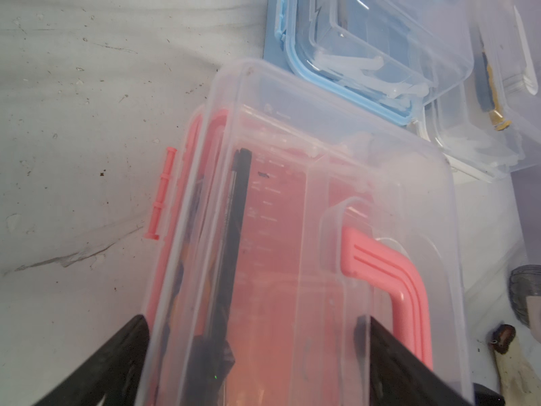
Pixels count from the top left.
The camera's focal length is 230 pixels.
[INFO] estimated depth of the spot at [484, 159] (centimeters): 30.5
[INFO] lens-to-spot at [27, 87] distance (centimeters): 15.1
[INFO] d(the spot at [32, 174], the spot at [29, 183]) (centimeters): 0.7
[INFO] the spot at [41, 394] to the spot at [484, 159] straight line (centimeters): 47.2
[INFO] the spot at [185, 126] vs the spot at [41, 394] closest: spot at [41, 394]
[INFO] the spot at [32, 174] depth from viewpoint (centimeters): 14.5
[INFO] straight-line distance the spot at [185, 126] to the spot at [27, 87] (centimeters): 11.1
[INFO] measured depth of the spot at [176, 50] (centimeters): 21.1
